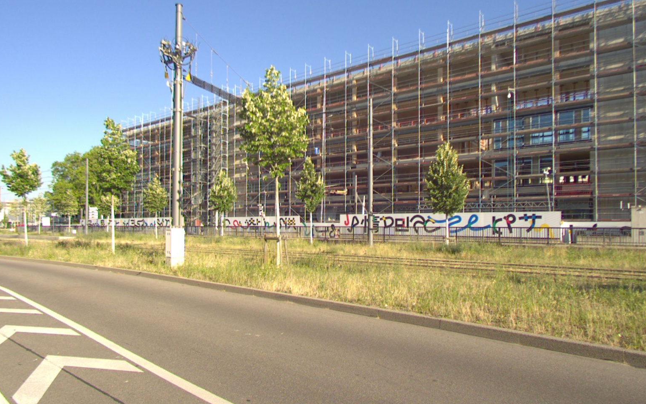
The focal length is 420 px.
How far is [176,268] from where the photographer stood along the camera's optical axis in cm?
1225

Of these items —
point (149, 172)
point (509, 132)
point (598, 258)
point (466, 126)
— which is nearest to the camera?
point (598, 258)

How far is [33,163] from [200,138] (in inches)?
1795

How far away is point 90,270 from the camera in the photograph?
13657mm

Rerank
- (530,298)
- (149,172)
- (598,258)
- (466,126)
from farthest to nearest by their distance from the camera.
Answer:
(149,172)
(466,126)
(598,258)
(530,298)

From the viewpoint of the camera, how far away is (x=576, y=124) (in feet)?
125

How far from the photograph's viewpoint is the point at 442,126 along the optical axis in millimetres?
46572

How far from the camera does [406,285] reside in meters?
10.1

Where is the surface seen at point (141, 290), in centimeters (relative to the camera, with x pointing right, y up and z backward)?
(-407, -193, -911)

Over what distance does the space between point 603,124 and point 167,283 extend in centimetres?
4050

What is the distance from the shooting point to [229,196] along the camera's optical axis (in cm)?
3660

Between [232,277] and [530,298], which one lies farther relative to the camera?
[232,277]

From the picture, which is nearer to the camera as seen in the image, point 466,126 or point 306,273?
point 306,273

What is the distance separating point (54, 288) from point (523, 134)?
41102 millimetres

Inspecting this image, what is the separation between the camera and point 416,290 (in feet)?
29.1

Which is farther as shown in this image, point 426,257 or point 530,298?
point 426,257

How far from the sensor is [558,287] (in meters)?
9.75

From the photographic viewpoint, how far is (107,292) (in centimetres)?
890

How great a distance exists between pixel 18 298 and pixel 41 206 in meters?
63.3

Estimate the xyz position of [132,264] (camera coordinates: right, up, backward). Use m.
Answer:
(-6.19, -1.96, -13.20)

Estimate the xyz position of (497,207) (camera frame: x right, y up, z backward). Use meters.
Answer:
(17.07, -0.55, -42.76)

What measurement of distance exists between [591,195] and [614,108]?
7676 millimetres

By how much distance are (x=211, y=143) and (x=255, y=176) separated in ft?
39.0
